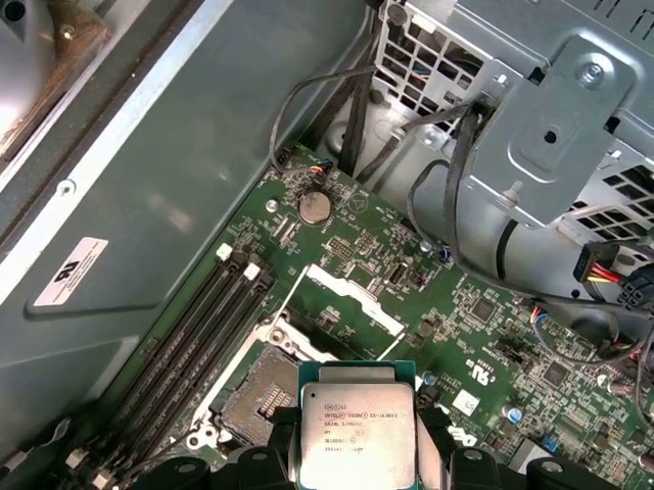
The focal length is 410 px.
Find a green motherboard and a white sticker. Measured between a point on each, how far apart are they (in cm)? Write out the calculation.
Green motherboard: pixel (466, 336), depth ≈ 24.9 cm
White sticker: pixel (72, 273), depth ≈ 14.7 cm
Difference in the image plane ≈ 18.5 cm
Depth difference = 24.9 - 14.7 = 10.2 cm
Straight-line distance = √(difference in the image plane² + depth difference²) = √(18.5² + 10.2²) = 21.1 cm
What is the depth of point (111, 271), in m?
0.17
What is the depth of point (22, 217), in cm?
10.9
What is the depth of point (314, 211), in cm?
25.3
